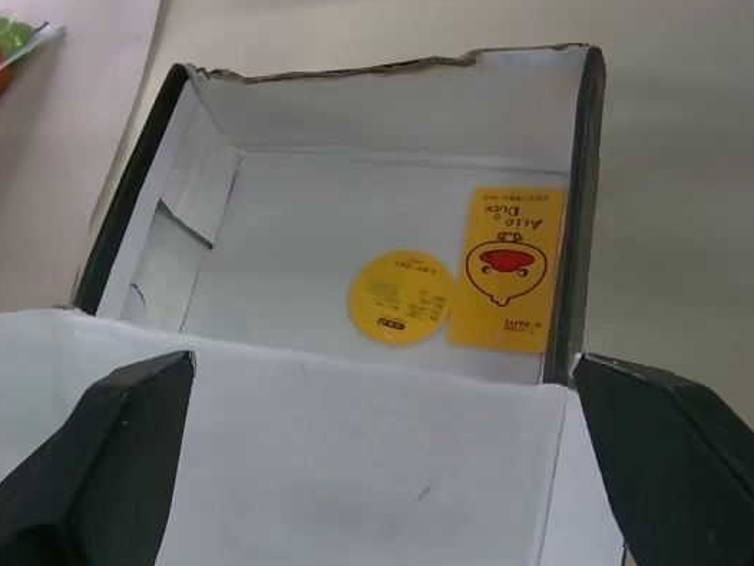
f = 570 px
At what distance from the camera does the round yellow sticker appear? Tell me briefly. Estimated at 23.9 centimeters.
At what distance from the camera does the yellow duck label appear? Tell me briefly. Estimated at 23.1 centimeters.
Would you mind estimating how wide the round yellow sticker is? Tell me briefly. roughly 4.4 centimeters
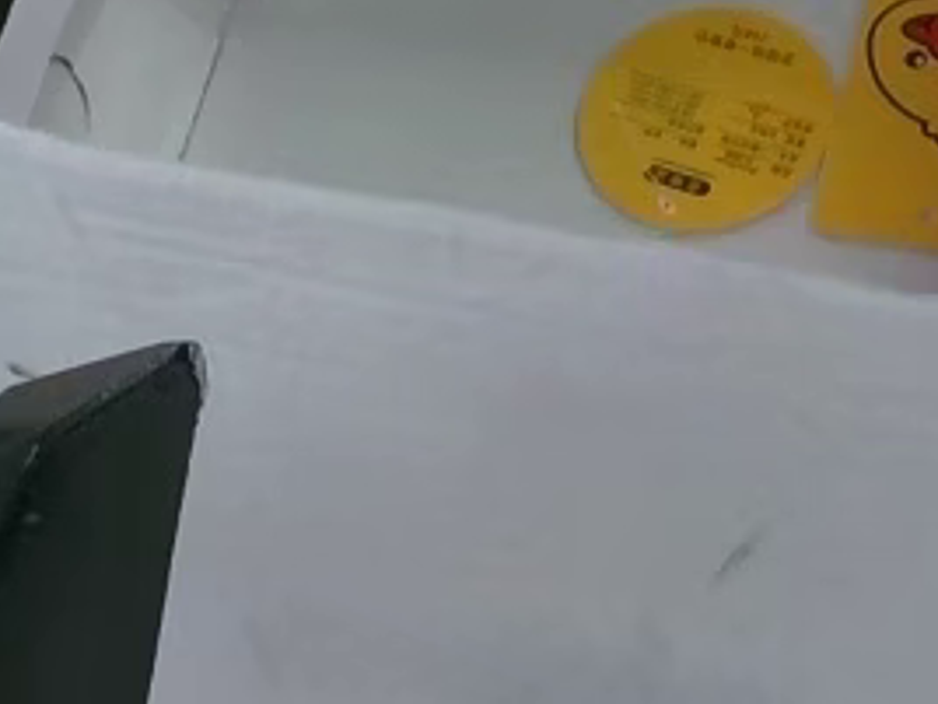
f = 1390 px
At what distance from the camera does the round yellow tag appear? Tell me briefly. Estimated at 24.2 centimeters.
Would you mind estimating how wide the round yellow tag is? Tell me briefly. roughly 4.5 centimeters
